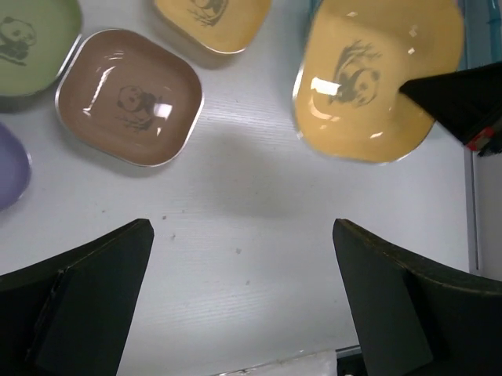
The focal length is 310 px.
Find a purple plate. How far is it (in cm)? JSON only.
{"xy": [14, 158], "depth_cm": 32.0}
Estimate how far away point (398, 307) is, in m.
0.09
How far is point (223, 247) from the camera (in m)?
0.41
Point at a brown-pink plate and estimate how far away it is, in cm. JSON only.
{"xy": [129, 98], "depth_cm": 37.5}
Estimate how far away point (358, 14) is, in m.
0.25
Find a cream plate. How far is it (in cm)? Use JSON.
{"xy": [369, 46], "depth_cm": 26.8}
